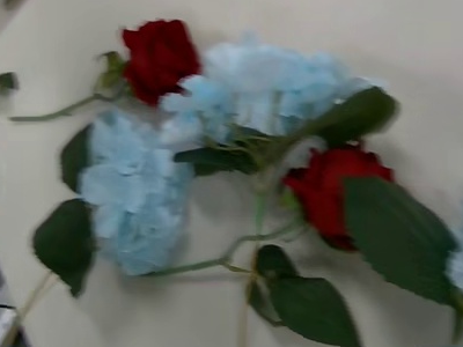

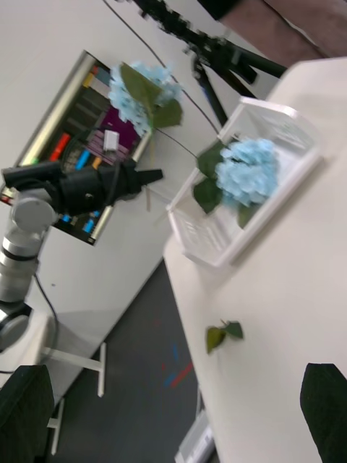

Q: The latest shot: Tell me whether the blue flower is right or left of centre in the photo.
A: Right.
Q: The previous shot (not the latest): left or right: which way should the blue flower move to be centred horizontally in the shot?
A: Right.
